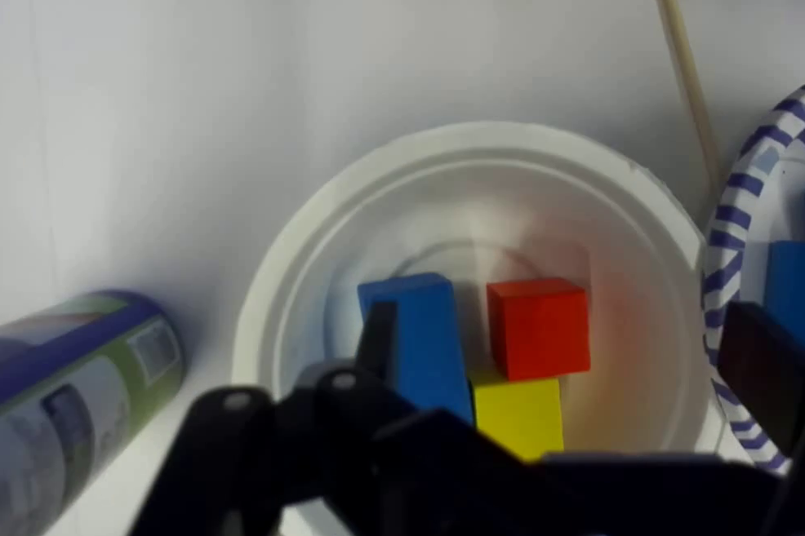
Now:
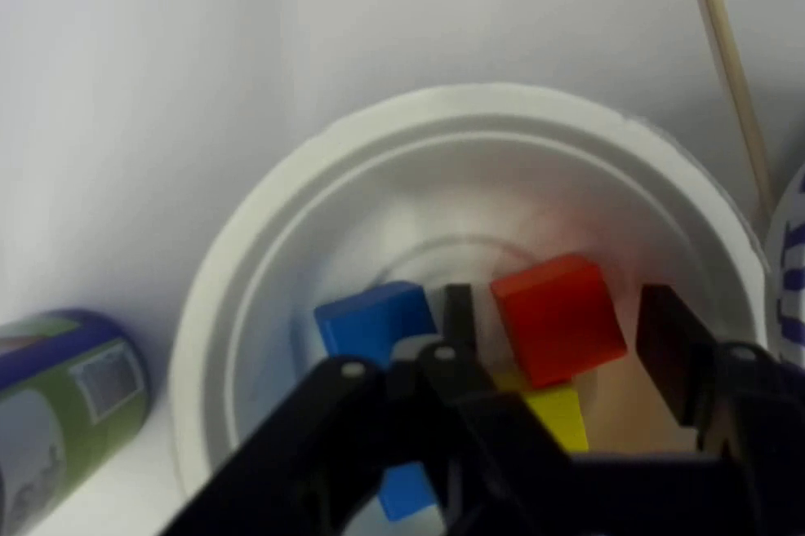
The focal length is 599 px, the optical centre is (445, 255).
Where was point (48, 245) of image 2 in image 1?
[92, 234]
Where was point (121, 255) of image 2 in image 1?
[156, 243]
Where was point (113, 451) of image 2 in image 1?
[158, 411]
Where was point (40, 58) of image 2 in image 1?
[83, 68]
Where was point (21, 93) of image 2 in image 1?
[67, 99]
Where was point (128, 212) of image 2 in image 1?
[162, 205]
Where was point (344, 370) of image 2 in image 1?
on the gripper
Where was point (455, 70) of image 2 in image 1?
[450, 81]
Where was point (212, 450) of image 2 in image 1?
hidden
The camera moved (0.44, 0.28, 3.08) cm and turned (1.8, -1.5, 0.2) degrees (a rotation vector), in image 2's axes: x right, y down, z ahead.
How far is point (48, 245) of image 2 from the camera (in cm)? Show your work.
Same point in image 1: (92, 234)
Lens distortion: small
Corrected for the turn = (92, 234) rotated by (-1.8, 1.5, -0.2) degrees = (113, 254)
Parallax in x = 113 − 48 = 65 px
Pixels from centre = 113 − 445 = -332 px
Depth = (focal length × move right − pixels from centre × move ahead) ÷ parallax = (599 × 0.44 − (-332) × 3.08) ÷ 65 = (263.56 − (-1022.56)) ÷ 65 = 1286.12 ÷ 65 = 19.8 cm
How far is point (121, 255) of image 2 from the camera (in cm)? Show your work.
Same point in image 1: (156, 243)
Lens distortion: small
Corrected for the turn = (156, 243) rotated by (-1.8, 1.5, -0.2) degrees = (175, 263)
Parallax in x = 175 − 121 = 54 px
Pixels from centre = 175 − 445 = -270 px
Depth = (focal length × move right − pixels from centre × move ahead) ÷ parallax = (599 × 0.44 − (-270) × 3.08) ÷ 54 = (263.56 − (-831.6)) ÷ 54 = 1095.16 ÷ 54 = 20.3 cm
